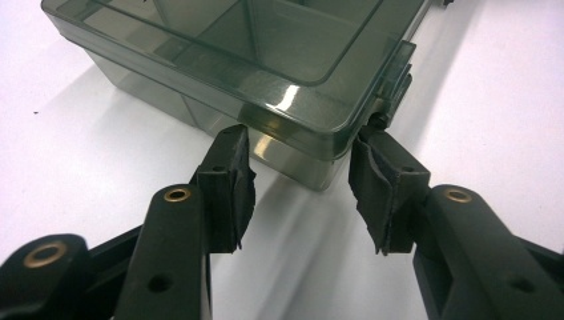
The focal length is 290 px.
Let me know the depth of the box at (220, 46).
9.0 centimeters.
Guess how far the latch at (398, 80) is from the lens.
8.8 centimeters.
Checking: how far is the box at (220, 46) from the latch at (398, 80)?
5.6 centimeters.
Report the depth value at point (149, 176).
12.7 centimeters.
